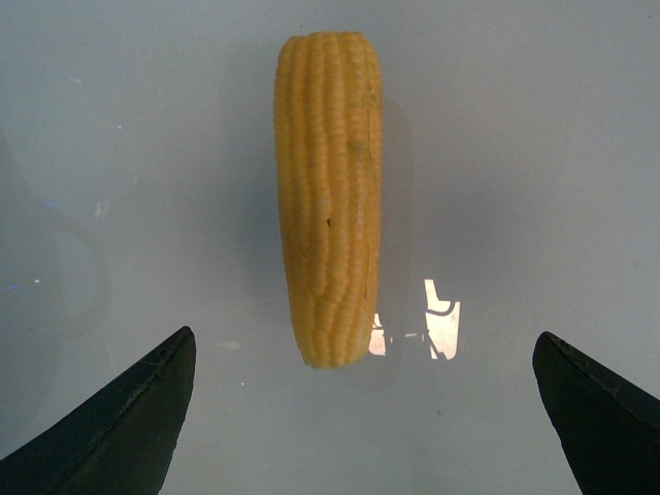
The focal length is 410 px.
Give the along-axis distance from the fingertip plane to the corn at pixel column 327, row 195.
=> Roughly 8.6 cm ahead of the tips.
